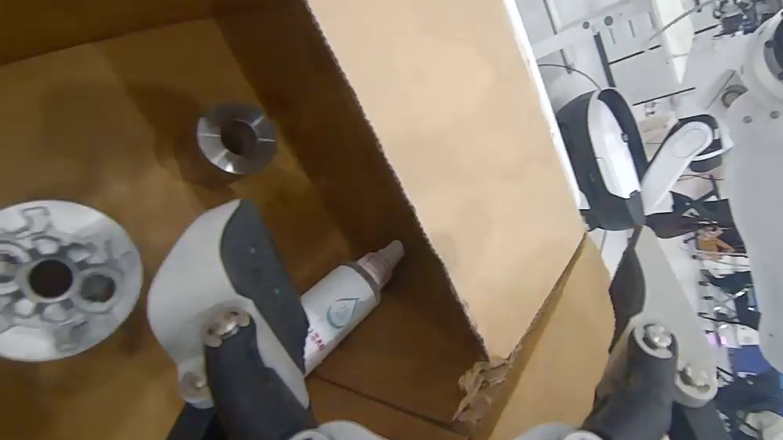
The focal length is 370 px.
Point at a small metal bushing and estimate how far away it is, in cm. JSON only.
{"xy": [235, 140], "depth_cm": 19.4}
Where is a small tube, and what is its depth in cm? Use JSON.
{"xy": [345, 298], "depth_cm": 24.0}
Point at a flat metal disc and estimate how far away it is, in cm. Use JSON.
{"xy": [44, 280], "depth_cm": 12.7}
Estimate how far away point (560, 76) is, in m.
2.11
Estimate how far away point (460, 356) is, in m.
0.19
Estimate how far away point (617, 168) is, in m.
1.74
